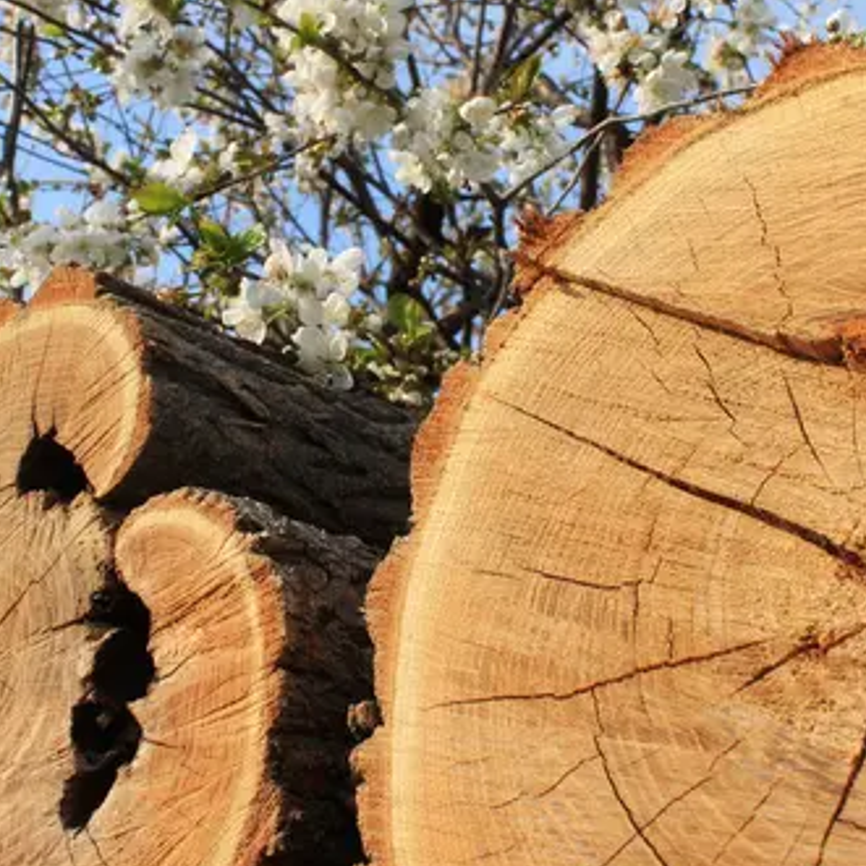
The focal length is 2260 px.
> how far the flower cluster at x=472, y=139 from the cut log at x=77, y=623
426 mm
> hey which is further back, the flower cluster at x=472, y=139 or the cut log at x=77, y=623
the flower cluster
